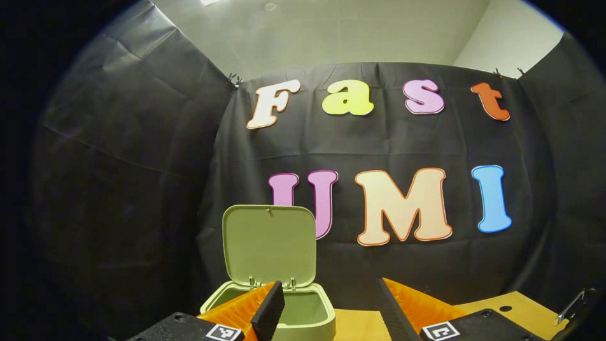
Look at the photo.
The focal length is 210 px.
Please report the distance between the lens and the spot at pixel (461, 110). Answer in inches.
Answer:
24.7in.
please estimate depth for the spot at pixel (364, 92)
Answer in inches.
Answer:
32.0in.
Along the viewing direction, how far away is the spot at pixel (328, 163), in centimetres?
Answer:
75.9cm.
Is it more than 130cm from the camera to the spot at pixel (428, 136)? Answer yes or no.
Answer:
No.
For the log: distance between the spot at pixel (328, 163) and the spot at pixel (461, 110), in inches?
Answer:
24.7in.
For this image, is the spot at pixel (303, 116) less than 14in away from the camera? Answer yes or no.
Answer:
No.
